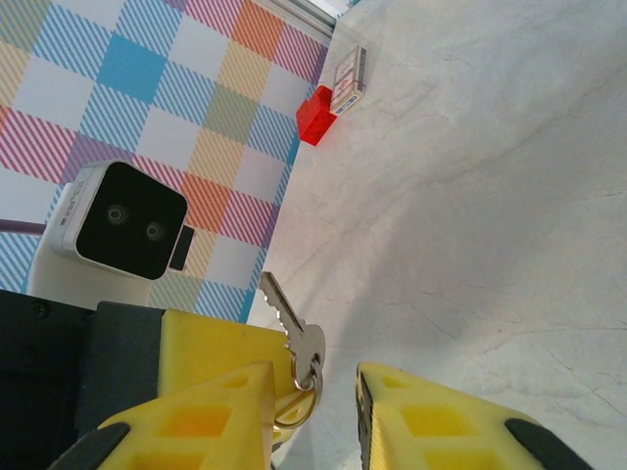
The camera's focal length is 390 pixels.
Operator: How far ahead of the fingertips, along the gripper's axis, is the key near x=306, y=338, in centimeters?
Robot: About 1.4 cm along the axis.
